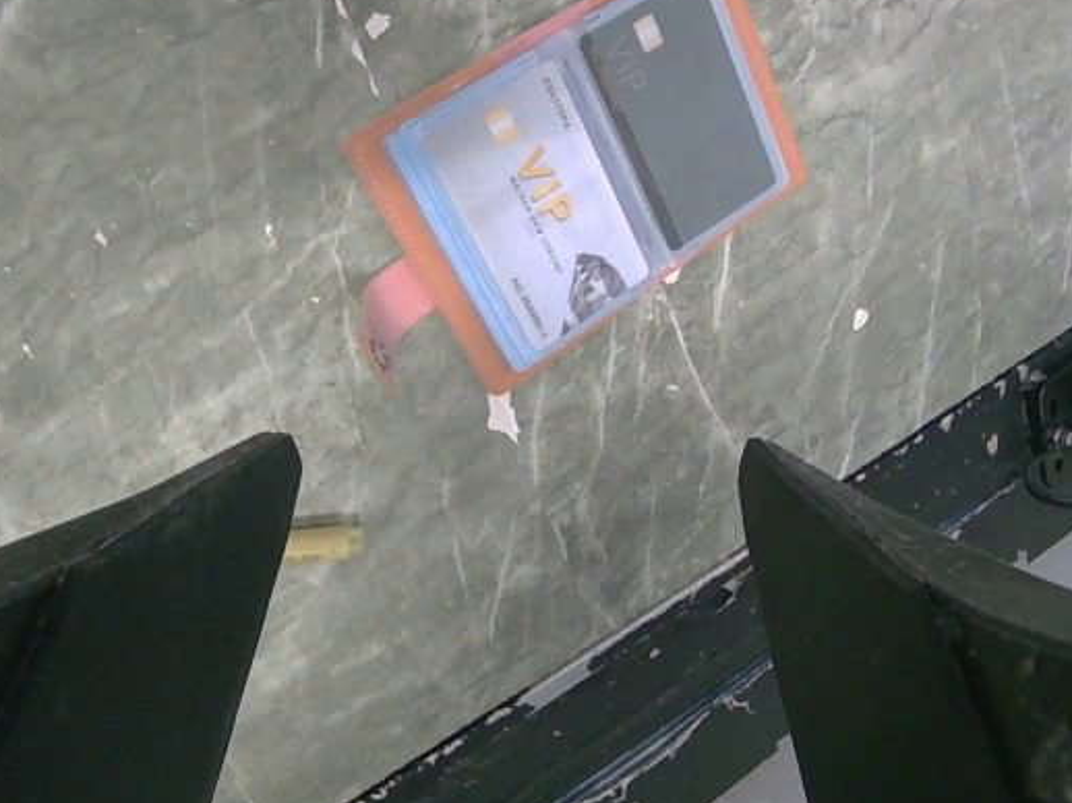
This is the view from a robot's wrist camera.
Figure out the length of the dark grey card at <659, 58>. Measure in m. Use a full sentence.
The estimate for the length of the dark grey card at <659, 58> is 0.085 m.

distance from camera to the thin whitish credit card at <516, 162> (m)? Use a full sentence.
The thin whitish credit card at <516, 162> appears at a camera distance of 0.273 m.

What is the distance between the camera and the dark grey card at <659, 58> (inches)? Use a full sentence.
The dark grey card at <659, 58> is at a depth of 11.5 in.

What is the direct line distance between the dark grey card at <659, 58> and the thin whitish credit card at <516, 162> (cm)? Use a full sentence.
From the dark grey card at <659, 58> to the thin whitish credit card at <516, 162> it is 6.8 cm.

